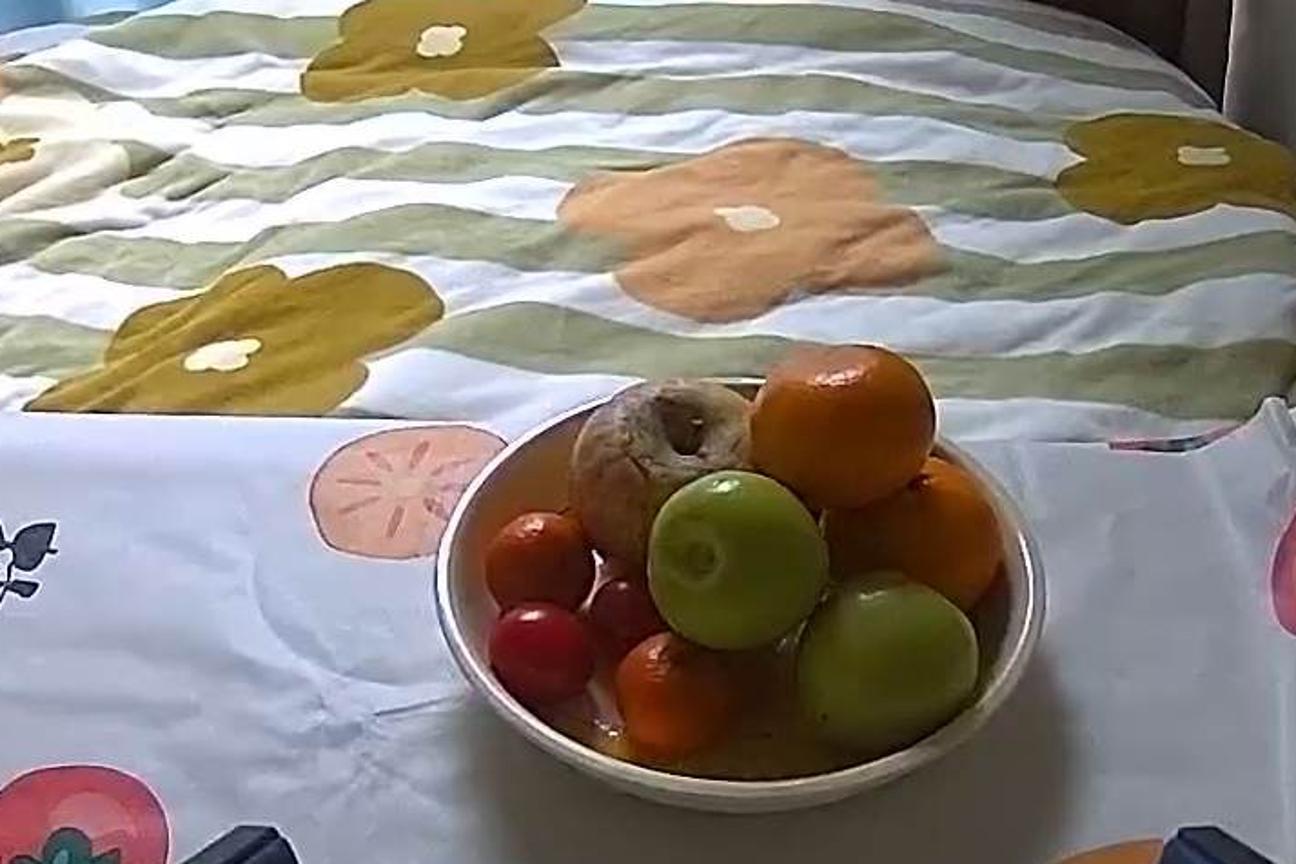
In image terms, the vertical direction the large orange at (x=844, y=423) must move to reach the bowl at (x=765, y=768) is down.
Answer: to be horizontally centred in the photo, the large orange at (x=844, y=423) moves left.
